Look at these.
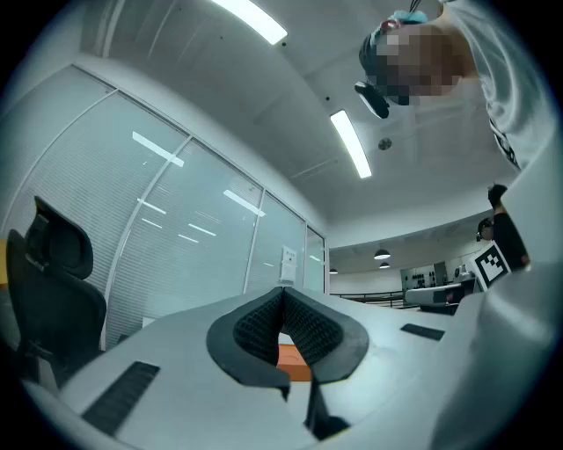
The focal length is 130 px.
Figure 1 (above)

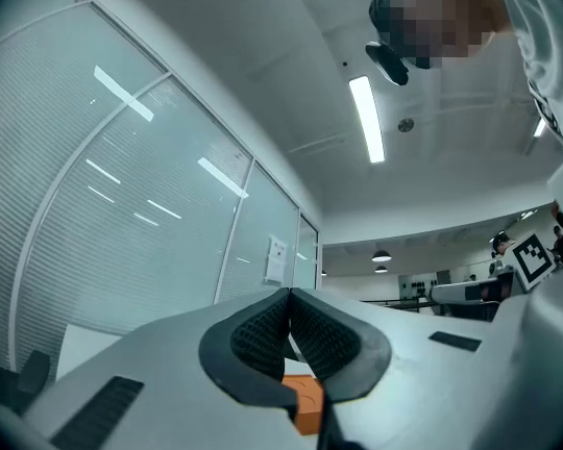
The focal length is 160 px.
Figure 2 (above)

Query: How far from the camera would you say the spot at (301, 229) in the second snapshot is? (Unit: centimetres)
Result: Its depth is about 271 cm.
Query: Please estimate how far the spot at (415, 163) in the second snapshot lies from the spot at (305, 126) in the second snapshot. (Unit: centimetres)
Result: Roughly 267 cm.
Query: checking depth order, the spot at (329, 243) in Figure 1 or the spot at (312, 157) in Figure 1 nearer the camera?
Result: The closer one is the spot at (312, 157) in Figure 1.
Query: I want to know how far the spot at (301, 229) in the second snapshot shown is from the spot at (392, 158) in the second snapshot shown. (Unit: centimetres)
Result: 252 cm
